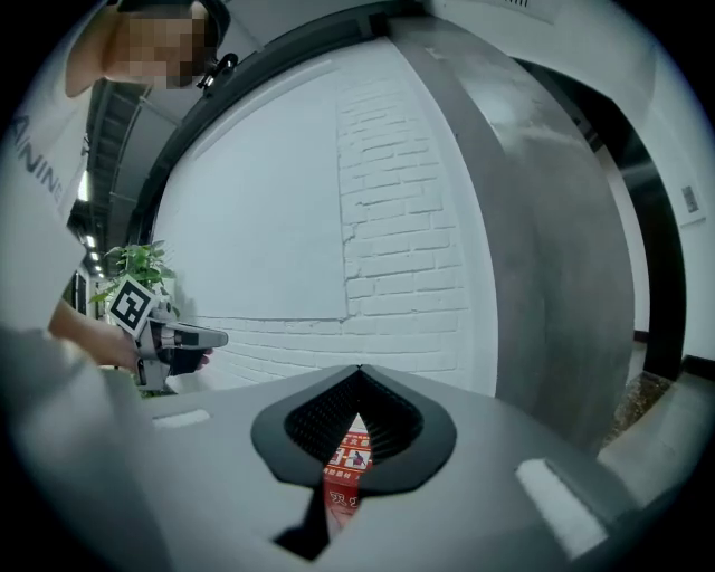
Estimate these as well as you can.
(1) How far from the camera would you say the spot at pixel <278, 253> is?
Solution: 64.4 centimeters.
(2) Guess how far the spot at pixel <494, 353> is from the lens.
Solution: 37.5 centimeters.
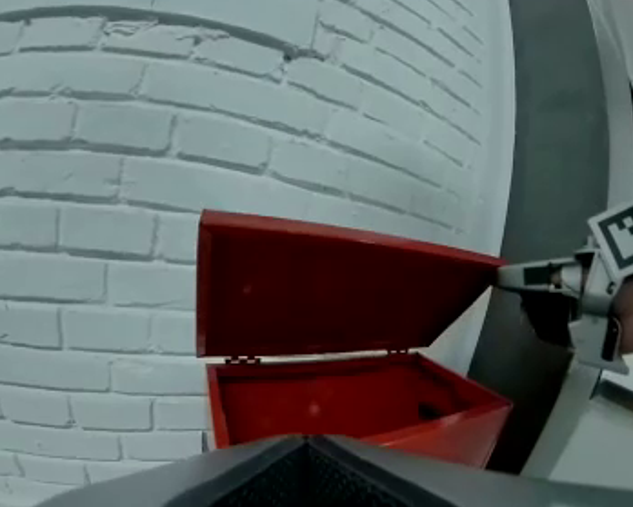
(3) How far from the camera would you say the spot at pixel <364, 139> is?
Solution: 40.6 centimeters.
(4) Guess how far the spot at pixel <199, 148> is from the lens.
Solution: 31.1 centimeters.
